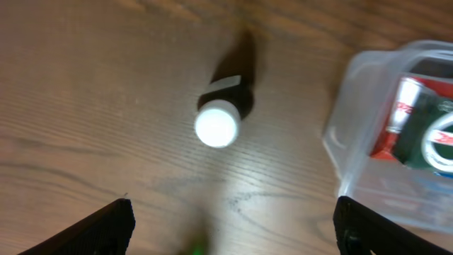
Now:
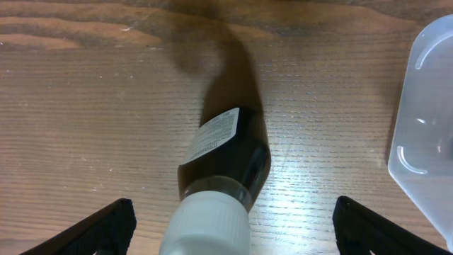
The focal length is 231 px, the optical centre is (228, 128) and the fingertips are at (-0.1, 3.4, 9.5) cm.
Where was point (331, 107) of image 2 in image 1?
[297, 91]
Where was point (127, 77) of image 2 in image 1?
[170, 38]
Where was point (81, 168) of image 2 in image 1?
[114, 95]
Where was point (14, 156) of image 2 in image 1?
[64, 75]
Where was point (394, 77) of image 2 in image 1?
[337, 80]
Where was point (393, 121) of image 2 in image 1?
[332, 108]
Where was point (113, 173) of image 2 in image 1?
[138, 105]
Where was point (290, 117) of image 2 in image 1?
[270, 91]
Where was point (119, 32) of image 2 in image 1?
[175, 7]
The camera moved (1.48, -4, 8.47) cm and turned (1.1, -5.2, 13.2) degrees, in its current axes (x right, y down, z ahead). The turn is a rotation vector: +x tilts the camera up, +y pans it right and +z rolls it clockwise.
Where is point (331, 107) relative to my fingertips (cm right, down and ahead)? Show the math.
In image 1: (297, 91)
Lens distortion: small
With the camera's turn undone = (297, 91) rotated by (-1.1, 5.2, -13.2) degrees = (310, 77)
Parallax in y = 77 - 107 = -30 px
Pixels from centre = 77 - 128 = -51 px
Depth = (focal length * move down - pixels from centre * move ahead) / parallax = (231 * (-4) - (-51) * 8.47) / (-30) = (-924 - (-431.97)) / (-30) = -492.03 / (-30) = 16.4 cm
Right of the camera = (x - centre x) * depth / focal length = (331 - 228) * 16.4 / 231 = 7.3 cm
Down from the camera = (y - centre y) * depth / focal length = (107 - 128) * 16.4 / 231 = -1.5 cm
Offset = (right, down, depth) - fingertips = (7.3, -1.5, 16.4) - (-0.1, 3.4, 9.5) = (7.4, -4.9, 6.9) cm
Between the fingers? no
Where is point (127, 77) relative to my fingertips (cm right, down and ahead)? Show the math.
In image 1: (170, 38)
Lens distortion: small
With the camera's turn undone = (170, 38) rotated by (-1.1, 5.2, -13.2) degrees = (174, 58)
Parallax in x = 174 - 127 = 47 px
Pixels from centre = 174 - 228 = -54 px
Depth = (focal length * move right - pixels from centre * move ahead) / parallax = (231 * 1.48 - (-54) * 8.47) / 47 = (341.88 - (-457.38)) / 47 = 799.26 / 47 = 17.0 cm
Right of the camera = (x - centre x) * depth / focal length = (127 - 228) * 17.0 / 231 = -7.4 cm
Down from the camera = (y - centre y) * depth / focal length = (77 - 128) * 17.0 / 231 = -3.8 cm
Offset = (right, down, depth) - fingertips = (-7.4, -3.8, 17.0) - (-0.1, 3.4, 9.5) = (-7.3, -7.2, 7.5) cm
Between the fingers? no
